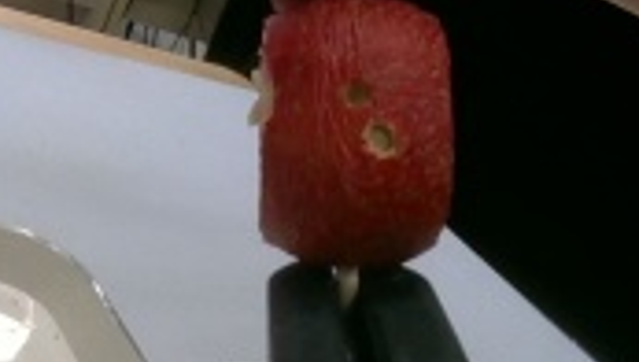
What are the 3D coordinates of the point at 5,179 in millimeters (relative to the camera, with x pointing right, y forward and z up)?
(-126, 314, 1)

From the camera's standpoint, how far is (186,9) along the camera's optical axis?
186.0 centimetres

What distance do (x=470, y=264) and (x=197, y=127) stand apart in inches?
7.55

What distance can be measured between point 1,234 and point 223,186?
17.8 cm

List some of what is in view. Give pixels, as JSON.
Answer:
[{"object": "thin skewer", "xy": [345, 282]}]

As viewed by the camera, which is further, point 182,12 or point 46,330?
point 182,12

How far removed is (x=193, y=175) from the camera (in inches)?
16.21

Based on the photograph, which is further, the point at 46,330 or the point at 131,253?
the point at 131,253

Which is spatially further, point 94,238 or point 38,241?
point 94,238

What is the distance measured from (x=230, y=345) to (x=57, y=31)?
1.064ft

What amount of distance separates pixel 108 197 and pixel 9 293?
0.332 ft

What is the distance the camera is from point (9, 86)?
0.392m

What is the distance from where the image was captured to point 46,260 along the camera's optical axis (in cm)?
25.3

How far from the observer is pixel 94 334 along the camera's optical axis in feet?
0.781

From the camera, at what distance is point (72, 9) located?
1.752m

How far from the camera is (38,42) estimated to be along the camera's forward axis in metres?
0.468

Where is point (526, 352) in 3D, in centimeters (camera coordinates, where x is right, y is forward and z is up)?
(11.0, 43.1, -9.3)

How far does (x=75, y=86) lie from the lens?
0.435m
